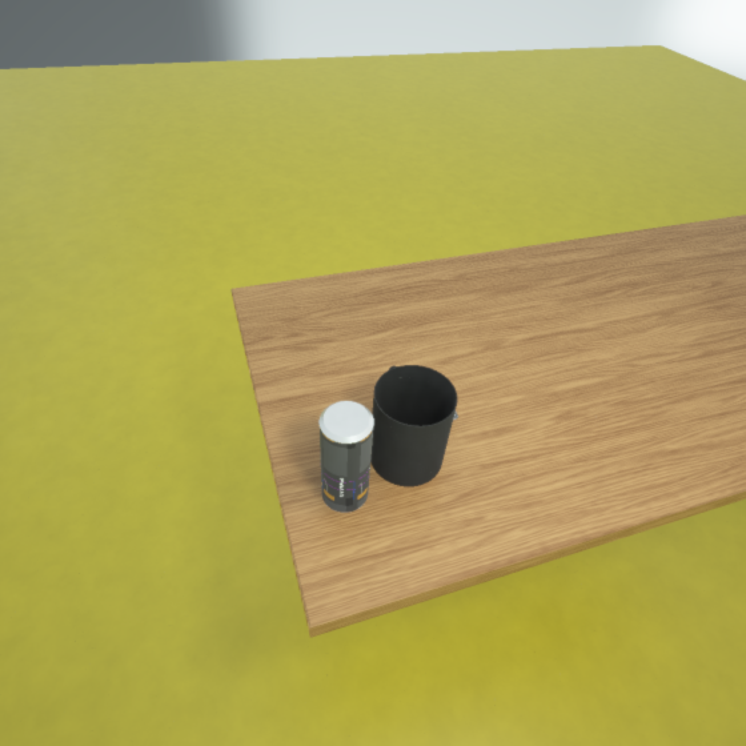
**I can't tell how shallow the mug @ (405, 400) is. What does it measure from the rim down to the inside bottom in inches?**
4.1

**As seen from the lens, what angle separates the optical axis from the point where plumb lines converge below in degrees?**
45

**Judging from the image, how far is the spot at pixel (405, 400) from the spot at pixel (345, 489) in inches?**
5.7

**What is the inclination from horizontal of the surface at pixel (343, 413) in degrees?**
0

